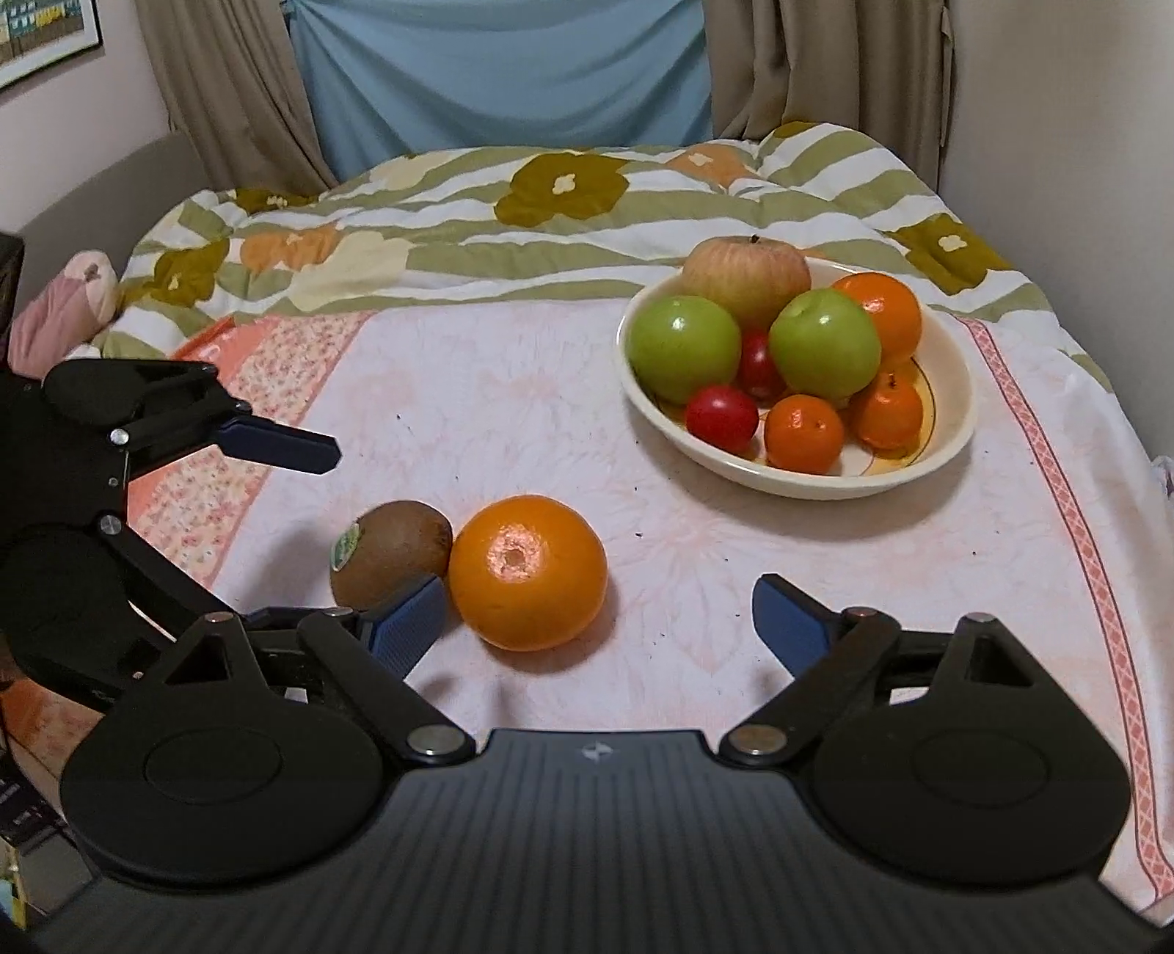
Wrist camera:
For the longest reach from an image edge to the glossy green apple @ <825, 346>, should the arm enter from the right or left edge?
Left.
Pulling a blind down over this picture from the top, which disappears first: the glossy green apple @ <825, 346> or the orange @ <527, 564>?
The glossy green apple.
Which side of the matte red-streaked apple @ <752, 276>, right or left as the camera sees it, would you poke so that it slides closer to the orange @ <527, 564>?
Right.
Which direction, left or right, in the image should the orange @ <527, 564> be carried to place it onto the matte red-streaked apple @ <752, 276>?
Right.
If this photo were turned upside down, which would then appear lower in it: the orange @ <527, 564> or the matte red-streaked apple @ <752, 276>?
The matte red-streaked apple.
Would rotating the camera to the right push the glossy green apple @ <825, 346> further from the centre of view?
No.
